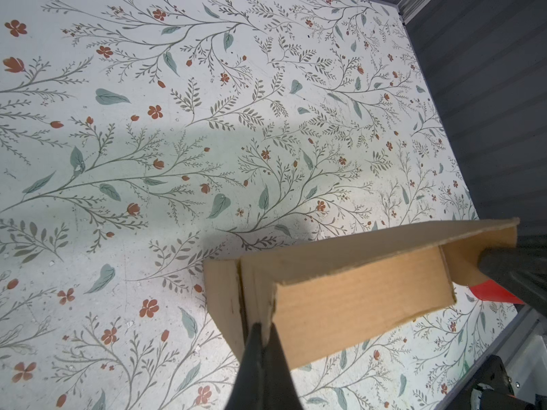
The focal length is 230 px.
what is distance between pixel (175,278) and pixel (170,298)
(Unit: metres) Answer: About 0.018 m apart.
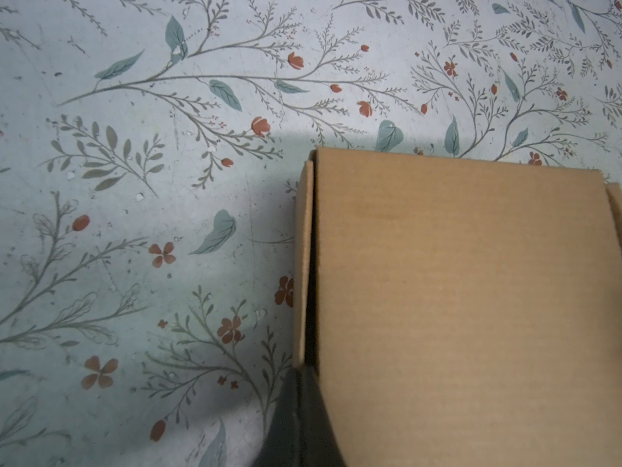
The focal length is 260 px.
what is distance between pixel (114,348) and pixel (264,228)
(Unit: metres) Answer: About 0.088 m apart.
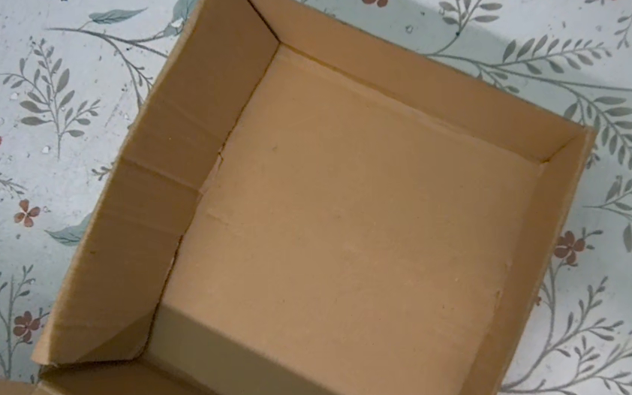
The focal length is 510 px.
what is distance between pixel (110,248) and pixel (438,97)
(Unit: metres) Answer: About 0.139 m apart.
